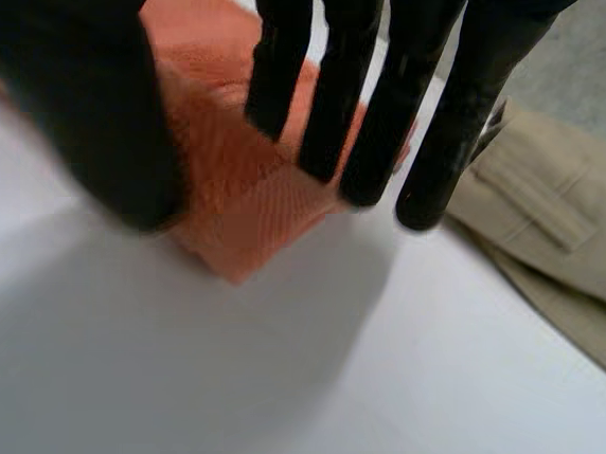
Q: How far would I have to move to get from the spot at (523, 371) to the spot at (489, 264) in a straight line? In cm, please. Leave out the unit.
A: 6
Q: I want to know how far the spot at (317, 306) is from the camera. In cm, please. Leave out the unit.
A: 14
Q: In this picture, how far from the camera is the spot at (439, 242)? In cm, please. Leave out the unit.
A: 21
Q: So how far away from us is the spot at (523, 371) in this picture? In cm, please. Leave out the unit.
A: 17
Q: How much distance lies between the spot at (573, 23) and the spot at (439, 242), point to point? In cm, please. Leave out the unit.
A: 45
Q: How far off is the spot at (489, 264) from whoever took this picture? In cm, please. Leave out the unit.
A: 21
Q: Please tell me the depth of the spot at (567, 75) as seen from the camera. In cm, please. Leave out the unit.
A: 52
